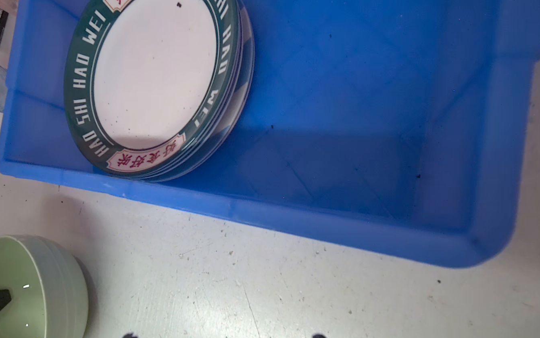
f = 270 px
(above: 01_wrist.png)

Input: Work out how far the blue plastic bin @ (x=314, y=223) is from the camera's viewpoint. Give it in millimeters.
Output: Roughly 126 millimeters.
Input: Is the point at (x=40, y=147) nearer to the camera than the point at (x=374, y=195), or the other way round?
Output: It looks like the point at (x=374, y=195) is nearer.
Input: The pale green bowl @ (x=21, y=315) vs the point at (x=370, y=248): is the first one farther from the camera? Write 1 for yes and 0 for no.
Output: 1
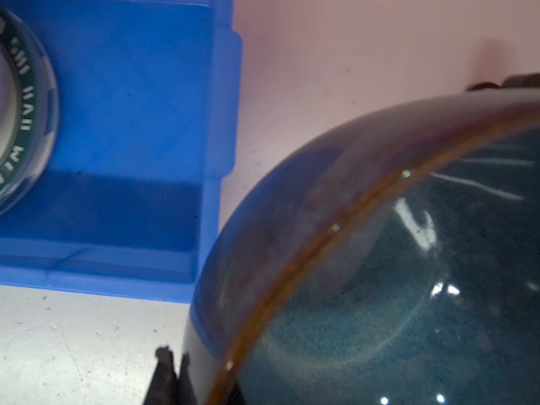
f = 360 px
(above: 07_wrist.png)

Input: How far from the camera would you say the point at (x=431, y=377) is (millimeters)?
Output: The point at (x=431, y=377) sits about 163 millimeters away.
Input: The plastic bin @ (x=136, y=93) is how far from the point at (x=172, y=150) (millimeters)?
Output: They're about 60 millimeters apart.
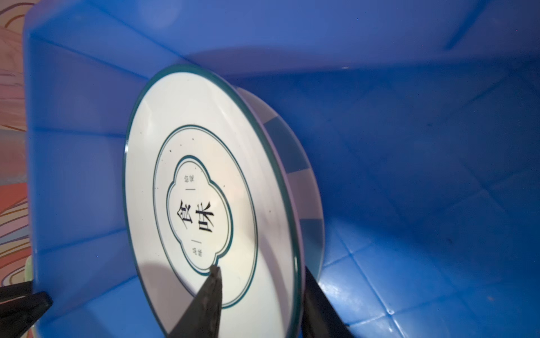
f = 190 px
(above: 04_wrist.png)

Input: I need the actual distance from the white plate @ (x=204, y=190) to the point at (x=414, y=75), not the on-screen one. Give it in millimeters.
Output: ~139 millimeters
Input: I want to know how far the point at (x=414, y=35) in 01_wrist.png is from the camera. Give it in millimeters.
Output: The camera is 220 millimeters from the point at (x=414, y=35) in 01_wrist.png.
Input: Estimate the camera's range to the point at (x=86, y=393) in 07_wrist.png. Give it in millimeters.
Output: Approximately 309 millimeters.
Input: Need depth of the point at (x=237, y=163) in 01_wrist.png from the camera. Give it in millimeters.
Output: 244 millimeters or so.
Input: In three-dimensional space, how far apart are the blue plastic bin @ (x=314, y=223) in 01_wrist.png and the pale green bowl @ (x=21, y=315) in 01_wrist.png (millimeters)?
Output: My estimate is 394 millimeters.
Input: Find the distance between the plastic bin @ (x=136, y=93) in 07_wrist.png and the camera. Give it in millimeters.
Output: It's about 306 millimeters away.
